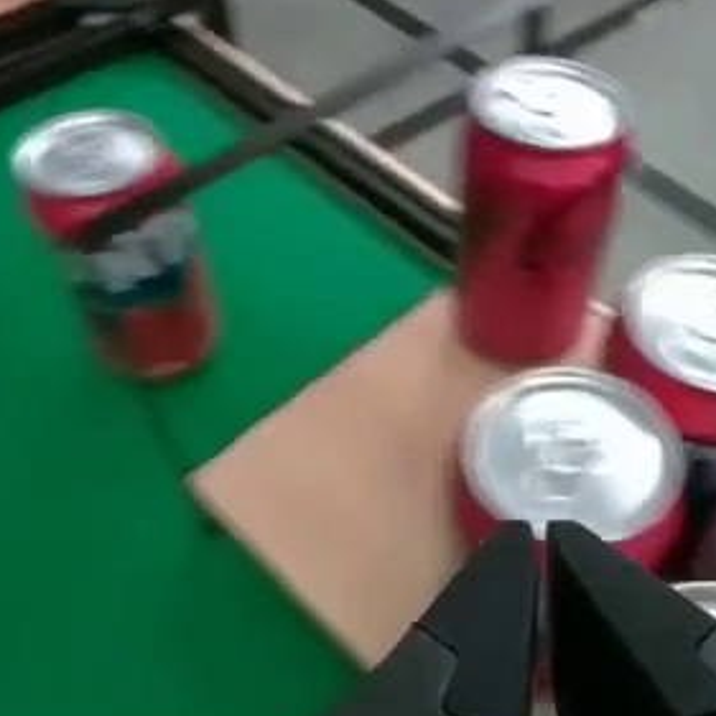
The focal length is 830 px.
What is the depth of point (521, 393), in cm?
22.4
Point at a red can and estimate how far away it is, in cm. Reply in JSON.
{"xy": [572, 470], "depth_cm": 21.1}
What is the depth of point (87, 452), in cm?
39.6
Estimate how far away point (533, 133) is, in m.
0.288
